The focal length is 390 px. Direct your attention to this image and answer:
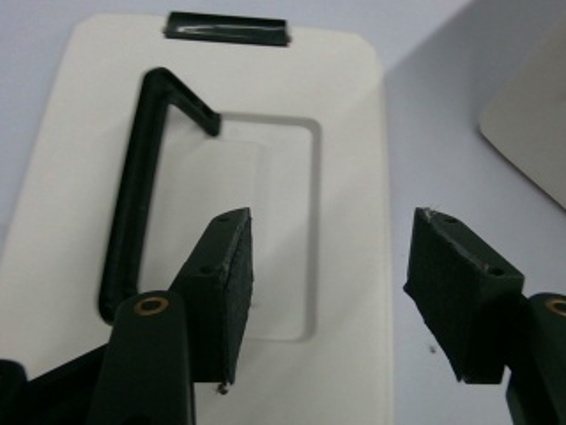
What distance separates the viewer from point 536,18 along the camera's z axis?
0.259 m

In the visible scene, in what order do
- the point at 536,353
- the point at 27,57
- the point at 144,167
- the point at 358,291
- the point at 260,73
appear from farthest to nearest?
the point at 27,57 > the point at 260,73 > the point at 358,291 > the point at 144,167 > the point at 536,353

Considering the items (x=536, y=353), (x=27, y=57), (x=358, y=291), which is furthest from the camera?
(x=27, y=57)

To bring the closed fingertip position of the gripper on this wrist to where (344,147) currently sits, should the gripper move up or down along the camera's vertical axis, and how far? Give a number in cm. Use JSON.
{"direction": "up", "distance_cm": 4.1}

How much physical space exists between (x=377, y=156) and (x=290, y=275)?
75mm

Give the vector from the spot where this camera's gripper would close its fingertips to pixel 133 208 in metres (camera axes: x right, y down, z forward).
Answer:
(-0.068, -0.009, 0.028)

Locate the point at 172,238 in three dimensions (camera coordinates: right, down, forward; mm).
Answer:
(-52, 12, 184)

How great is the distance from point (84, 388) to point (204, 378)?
0.069ft

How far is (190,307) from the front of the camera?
0.241 ft

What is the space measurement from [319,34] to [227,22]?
53mm

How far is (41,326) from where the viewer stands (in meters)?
0.167

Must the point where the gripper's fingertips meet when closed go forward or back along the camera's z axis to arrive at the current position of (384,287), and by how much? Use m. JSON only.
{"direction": "forward", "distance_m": 0.063}

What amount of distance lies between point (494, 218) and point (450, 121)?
6.5 cm

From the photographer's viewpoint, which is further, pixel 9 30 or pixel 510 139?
pixel 9 30

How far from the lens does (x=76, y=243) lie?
7.01 inches

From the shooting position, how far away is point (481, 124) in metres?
0.221

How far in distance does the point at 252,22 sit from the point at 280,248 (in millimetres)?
134

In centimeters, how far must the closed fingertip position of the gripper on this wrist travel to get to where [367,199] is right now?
8.1

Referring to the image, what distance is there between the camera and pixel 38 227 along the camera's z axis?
180 millimetres

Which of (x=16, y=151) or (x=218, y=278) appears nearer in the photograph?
(x=218, y=278)

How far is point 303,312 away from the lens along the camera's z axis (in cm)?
17.3

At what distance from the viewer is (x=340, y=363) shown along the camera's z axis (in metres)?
0.166

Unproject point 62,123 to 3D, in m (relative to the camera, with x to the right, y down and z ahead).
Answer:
(-0.110, -0.045, 0.196)

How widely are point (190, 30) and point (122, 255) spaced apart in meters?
0.142

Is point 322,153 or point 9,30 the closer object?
point 322,153

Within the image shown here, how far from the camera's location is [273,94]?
0.204 meters

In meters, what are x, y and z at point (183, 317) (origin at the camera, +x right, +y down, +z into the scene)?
(-0.017, 0.018, 0.066)
